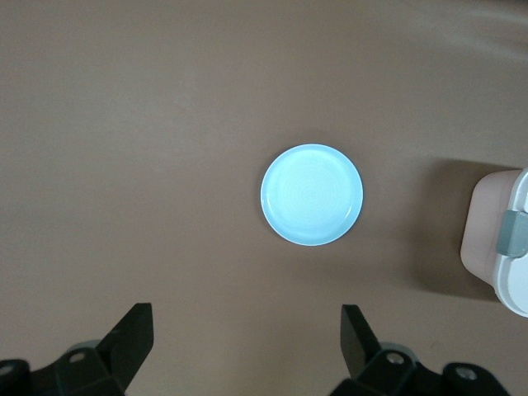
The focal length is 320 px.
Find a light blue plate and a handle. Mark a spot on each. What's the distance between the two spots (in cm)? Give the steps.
Light blue plate: at (313, 195), depth: about 59.2 cm
Handle: at (505, 239), depth: about 45.3 cm
Gap across the image: about 26.4 cm
Depth gap = 59.2 - 45.3 = 13.9 cm
Distance = sqrt(gap across the image^2 + depth gap^2) = sqrt(26.4^2 + 13.9^2) = 29.8 cm
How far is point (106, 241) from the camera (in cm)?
60.6
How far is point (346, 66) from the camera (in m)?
0.576
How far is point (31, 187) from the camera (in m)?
0.597
